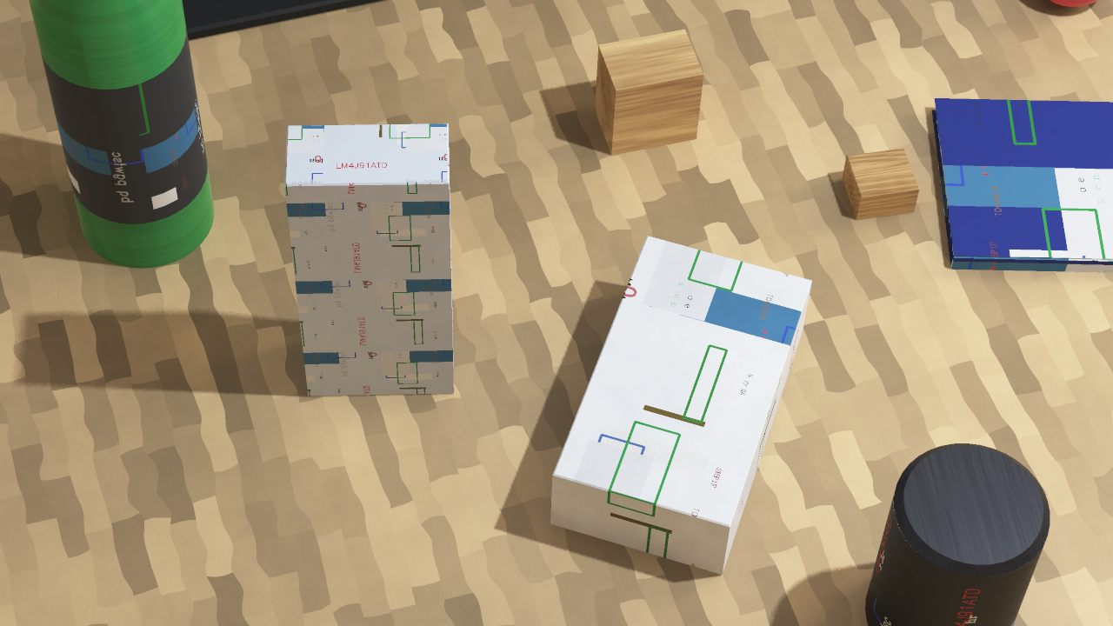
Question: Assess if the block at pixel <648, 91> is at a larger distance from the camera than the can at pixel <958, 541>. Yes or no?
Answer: yes

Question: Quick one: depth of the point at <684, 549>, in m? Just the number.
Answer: 1.16

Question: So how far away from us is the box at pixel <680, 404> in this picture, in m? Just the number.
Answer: 1.17

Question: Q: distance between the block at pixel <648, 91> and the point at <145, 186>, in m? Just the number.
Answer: 0.29

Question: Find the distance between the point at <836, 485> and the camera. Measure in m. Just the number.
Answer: 1.20

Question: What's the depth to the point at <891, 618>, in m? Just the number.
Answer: 1.11

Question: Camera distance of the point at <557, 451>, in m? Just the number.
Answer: 1.21

